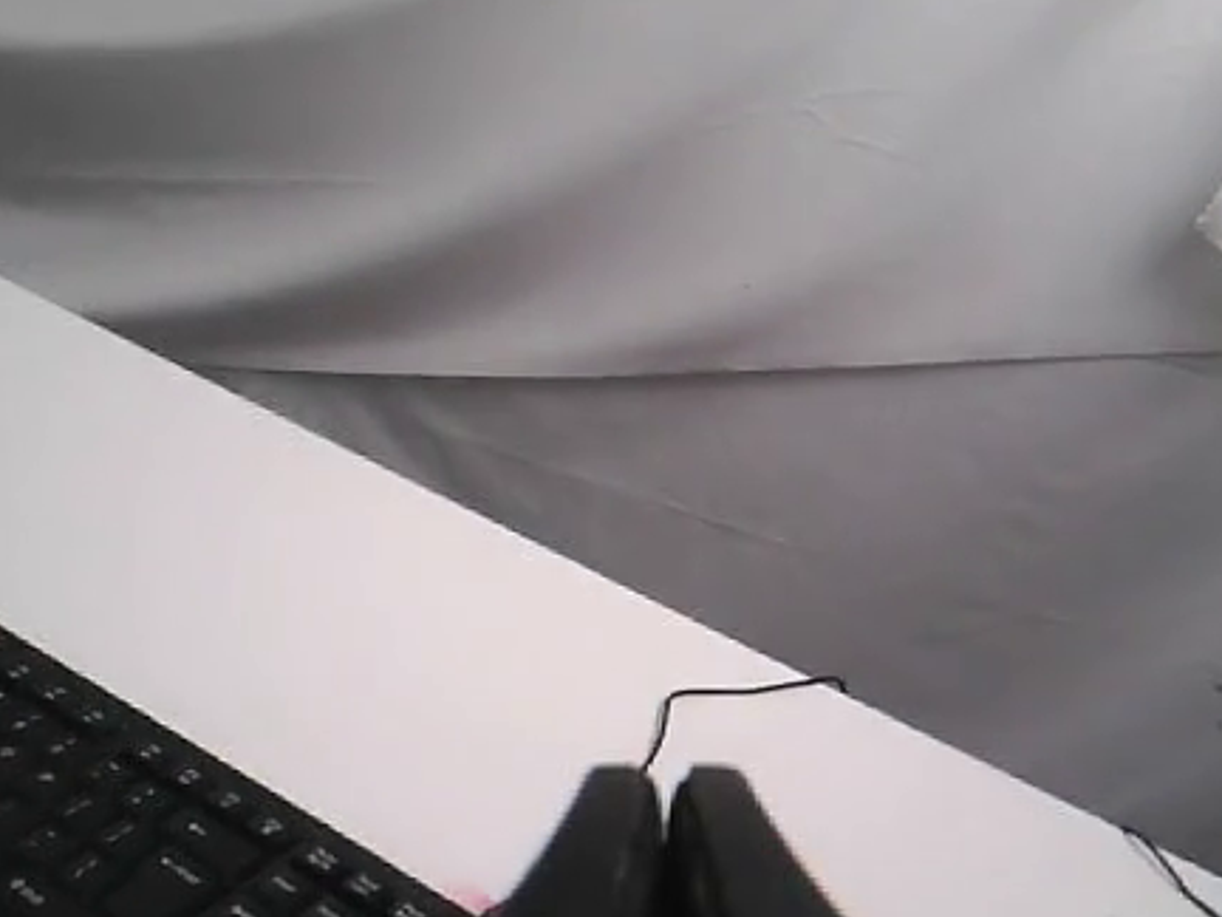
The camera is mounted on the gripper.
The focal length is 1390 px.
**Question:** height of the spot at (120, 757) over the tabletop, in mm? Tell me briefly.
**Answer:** Its height is 22 mm.

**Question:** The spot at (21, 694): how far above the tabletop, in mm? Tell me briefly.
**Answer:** Its height is 22 mm.

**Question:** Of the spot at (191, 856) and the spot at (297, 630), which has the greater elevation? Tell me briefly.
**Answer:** It's the spot at (191, 856).

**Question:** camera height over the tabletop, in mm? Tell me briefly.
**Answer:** The camera is at 347 mm.

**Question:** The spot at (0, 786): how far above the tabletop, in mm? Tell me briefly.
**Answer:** Its height is 22 mm.

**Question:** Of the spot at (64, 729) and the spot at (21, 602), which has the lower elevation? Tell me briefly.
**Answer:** The spot at (21, 602) is lower.

